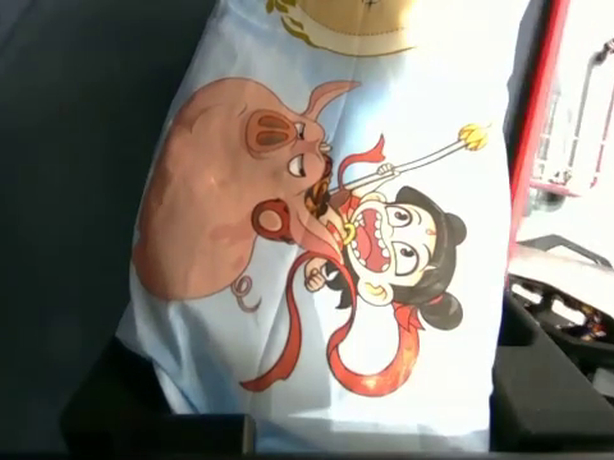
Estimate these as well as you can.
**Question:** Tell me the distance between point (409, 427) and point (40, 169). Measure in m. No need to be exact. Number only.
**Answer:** 0.24

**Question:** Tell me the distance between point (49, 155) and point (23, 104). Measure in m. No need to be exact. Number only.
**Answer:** 0.04

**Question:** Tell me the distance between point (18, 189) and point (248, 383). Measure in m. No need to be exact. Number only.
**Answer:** 0.22

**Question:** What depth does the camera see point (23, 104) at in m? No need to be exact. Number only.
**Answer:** 0.24

